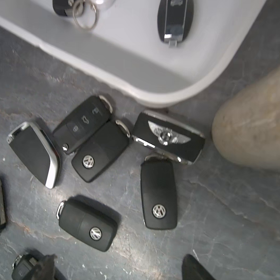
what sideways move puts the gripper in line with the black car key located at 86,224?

That's 3.4 cm to the left.

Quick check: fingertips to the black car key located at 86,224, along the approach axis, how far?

Something like 7.5 cm.

